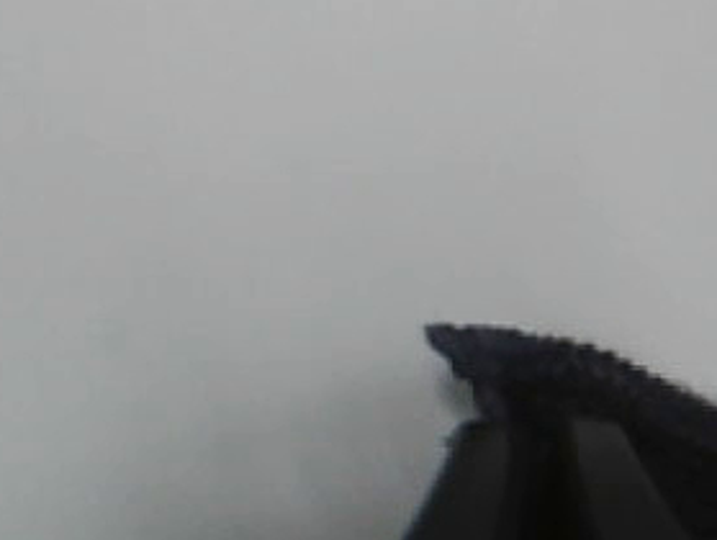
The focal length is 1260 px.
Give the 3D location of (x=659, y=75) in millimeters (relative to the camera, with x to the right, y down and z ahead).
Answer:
(42, -27, 173)

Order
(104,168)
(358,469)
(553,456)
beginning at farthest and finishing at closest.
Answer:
(104,168)
(358,469)
(553,456)

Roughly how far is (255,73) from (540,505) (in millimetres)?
87

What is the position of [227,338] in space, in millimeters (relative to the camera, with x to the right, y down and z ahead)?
(-15, 8, 150)

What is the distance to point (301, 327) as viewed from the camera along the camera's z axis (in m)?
0.15

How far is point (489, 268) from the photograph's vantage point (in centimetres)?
15.5

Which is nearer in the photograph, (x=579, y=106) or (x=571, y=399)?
(x=571, y=399)

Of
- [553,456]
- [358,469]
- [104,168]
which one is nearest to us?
[553,456]

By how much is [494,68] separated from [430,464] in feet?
0.20

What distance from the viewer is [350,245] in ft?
0.52

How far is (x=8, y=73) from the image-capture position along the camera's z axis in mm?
175

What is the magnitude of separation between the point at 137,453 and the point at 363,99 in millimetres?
57

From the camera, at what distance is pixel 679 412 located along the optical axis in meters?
0.14

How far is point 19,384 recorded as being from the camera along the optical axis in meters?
0.15

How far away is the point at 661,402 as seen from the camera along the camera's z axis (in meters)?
0.14

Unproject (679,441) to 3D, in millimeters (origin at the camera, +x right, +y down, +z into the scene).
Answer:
(36, 19, 139)

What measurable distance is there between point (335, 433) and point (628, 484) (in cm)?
4.8

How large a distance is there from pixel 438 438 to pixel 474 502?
42mm

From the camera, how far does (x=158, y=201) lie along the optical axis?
162 mm

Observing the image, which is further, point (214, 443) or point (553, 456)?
point (214, 443)

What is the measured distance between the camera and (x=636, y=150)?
0.17 meters

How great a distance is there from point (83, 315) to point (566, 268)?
57 millimetres
